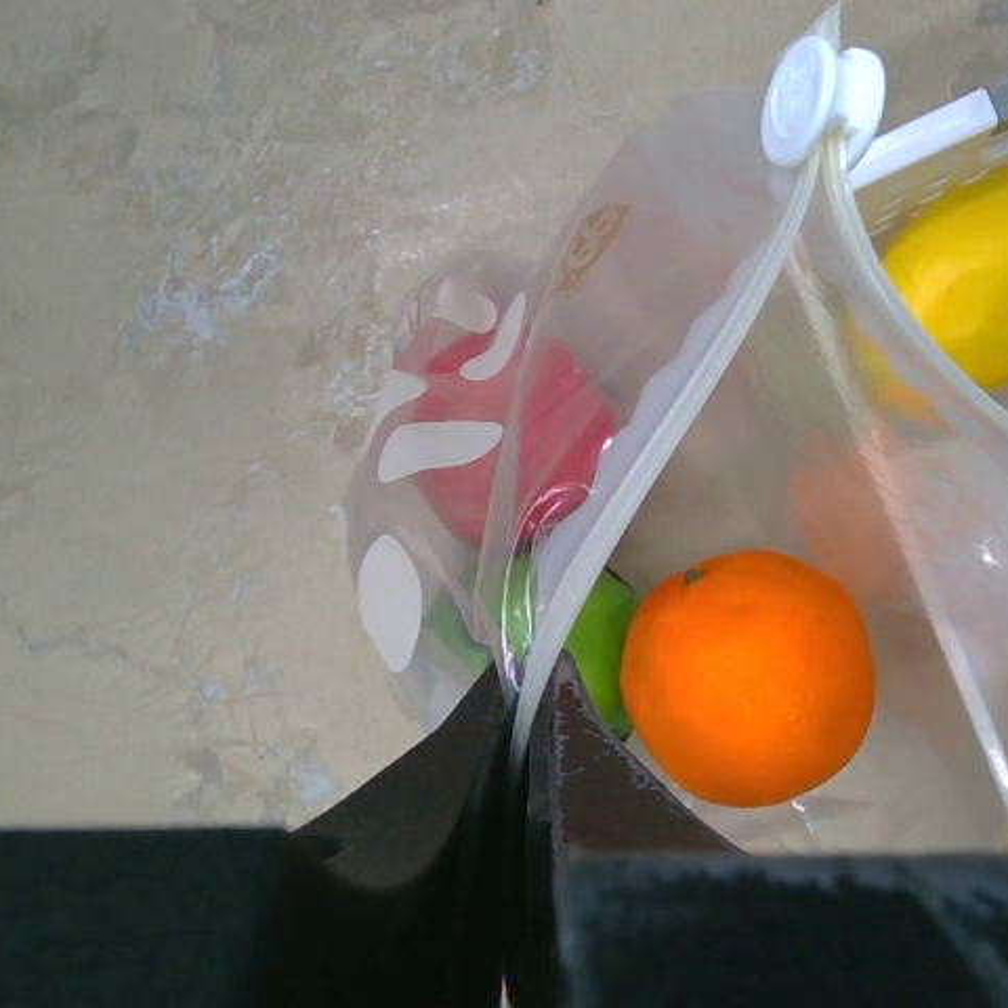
Operator: If an object sitting exactly at the photo's centre swapped places with the orange at <744, 677>, which way would the orange at <744, 677> move, right or left?
Robot: left
Operator: Sweeping your eyes across from the right edge, would the orange at <744, 677> be seen before or after the midpoint?
Robot: before
